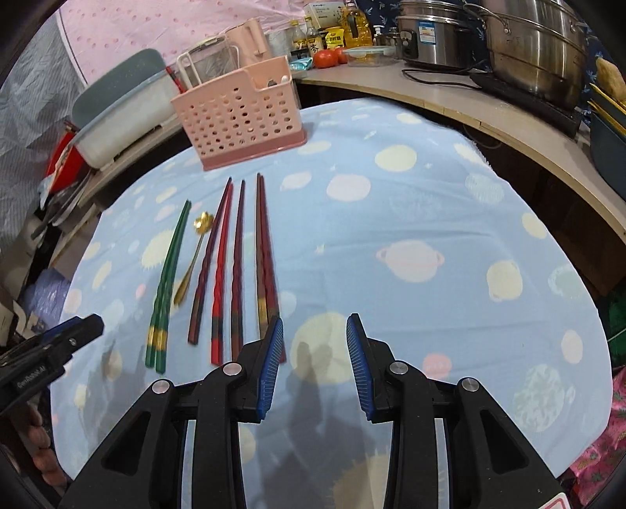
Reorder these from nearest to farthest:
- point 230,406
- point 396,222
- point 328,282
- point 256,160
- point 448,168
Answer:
1. point 230,406
2. point 328,282
3. point 396,222
4. point 448,168
5. point 256,160

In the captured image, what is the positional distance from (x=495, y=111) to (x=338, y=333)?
0.464 meters

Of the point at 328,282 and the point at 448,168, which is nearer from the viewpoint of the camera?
the point at 328,282

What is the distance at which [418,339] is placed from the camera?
5.57 inches

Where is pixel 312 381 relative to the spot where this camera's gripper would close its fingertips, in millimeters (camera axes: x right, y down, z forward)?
(-2, 38, 10)

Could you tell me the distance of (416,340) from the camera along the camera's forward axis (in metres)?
0.142

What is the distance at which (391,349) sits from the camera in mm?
142

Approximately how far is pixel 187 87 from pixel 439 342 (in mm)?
920

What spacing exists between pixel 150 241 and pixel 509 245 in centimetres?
41.5

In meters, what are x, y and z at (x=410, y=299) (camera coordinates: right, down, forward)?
(0.067, 0.025, 0.160)

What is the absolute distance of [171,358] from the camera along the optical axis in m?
0.168

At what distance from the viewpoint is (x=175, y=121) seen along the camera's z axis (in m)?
0.543

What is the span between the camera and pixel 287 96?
0.919 feet

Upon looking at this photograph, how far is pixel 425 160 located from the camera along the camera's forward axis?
0.250m

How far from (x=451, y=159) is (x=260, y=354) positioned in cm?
29.5

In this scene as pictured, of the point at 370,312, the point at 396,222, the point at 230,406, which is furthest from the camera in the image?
the point at 396,222

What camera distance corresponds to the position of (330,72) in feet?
1.936

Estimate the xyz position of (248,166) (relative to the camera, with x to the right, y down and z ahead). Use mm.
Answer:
(-99, -143, 331)

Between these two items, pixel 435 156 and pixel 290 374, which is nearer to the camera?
pixel 290 374

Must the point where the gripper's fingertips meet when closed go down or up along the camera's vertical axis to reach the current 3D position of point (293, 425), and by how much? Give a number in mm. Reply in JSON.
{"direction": "down", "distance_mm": 62}

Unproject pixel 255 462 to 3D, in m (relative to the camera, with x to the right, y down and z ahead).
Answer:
(-0.037, 0.124, 0.111)

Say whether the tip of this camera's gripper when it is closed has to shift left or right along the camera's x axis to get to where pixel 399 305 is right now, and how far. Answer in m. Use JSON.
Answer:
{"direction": "right", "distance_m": 0.057}

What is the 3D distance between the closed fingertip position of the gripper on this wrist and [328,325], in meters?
0.034

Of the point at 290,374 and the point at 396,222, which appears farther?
the point at 396,222

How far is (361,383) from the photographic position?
8.3 centimetres

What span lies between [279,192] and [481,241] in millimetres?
216

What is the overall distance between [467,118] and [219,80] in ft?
1.221
